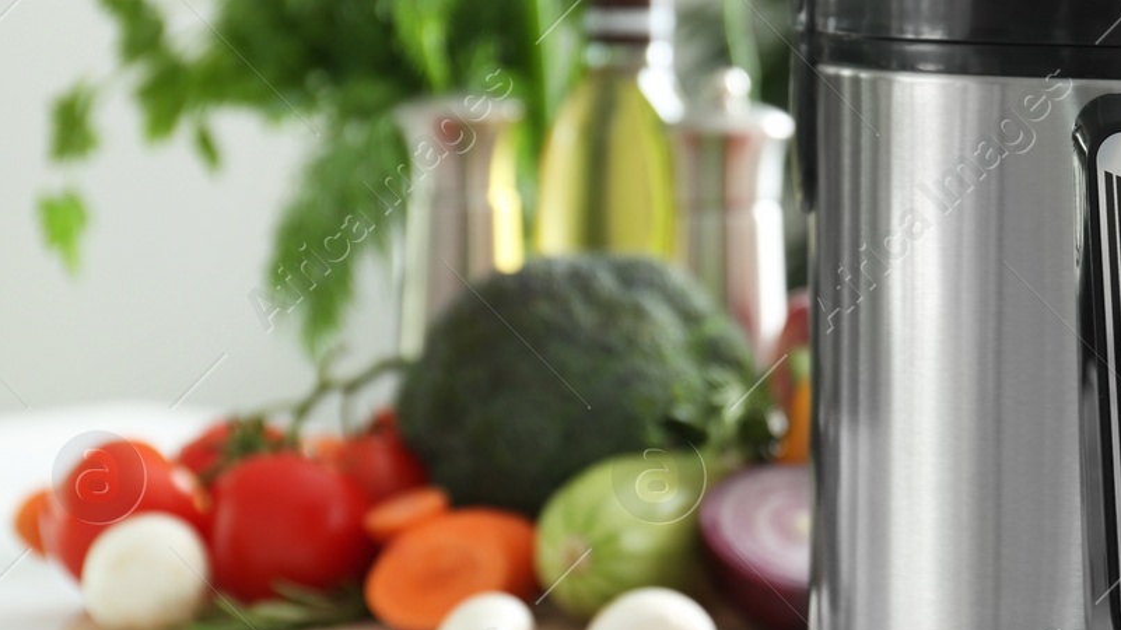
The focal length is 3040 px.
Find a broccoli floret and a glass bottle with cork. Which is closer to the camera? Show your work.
Broccoli floret: at (575, 377), depth ≈ 112.6 cm
Glass bottle with cork: at (615, 115), depth ≈ 125.8 cm
Comparison: 112.6 < 125.8
Closer to the camera: broccoli floret
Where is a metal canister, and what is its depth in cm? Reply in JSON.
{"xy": [734, 202], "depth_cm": 127.4}
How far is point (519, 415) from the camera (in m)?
1.12
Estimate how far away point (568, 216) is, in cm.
126.8
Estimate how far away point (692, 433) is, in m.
1.14
